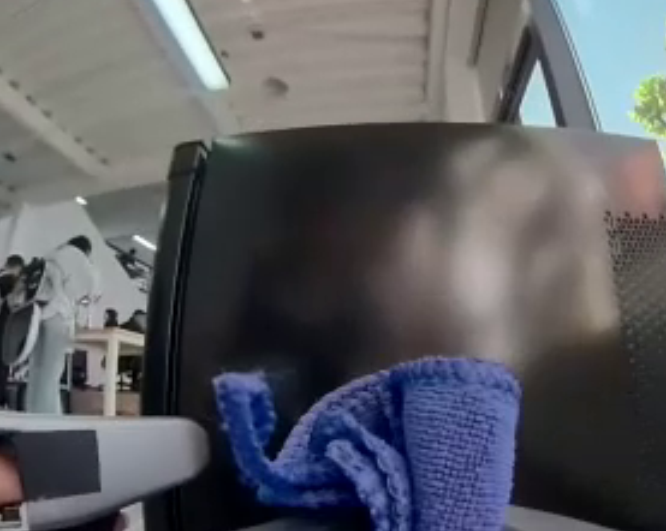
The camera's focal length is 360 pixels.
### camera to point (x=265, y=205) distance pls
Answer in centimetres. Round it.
24 centimetres

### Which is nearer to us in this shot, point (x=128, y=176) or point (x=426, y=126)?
point (x=426, y=126)

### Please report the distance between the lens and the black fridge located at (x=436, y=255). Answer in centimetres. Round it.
21 centimetres

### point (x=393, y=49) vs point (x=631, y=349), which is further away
point (x=393, y=49)

